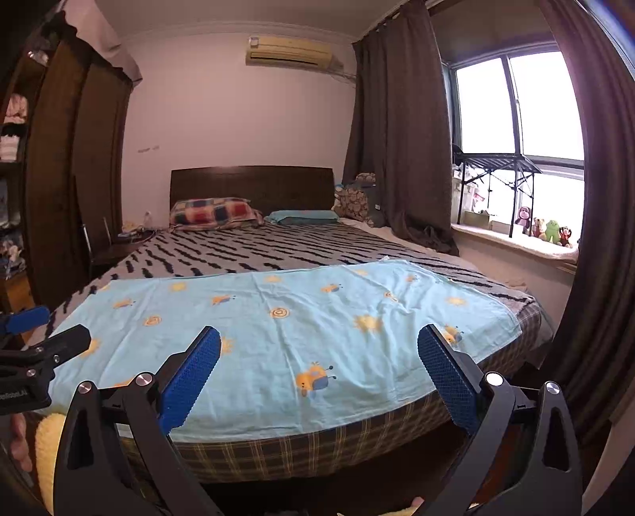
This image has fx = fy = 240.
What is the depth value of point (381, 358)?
0.36 m.

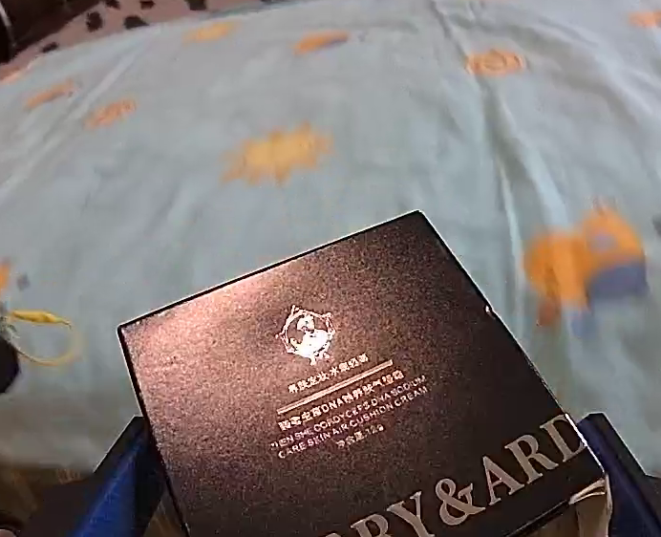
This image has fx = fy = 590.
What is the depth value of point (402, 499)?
0.09 m.

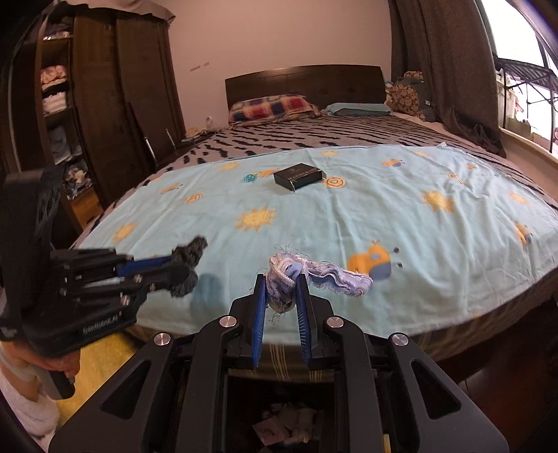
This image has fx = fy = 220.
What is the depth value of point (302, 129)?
1.02 m.

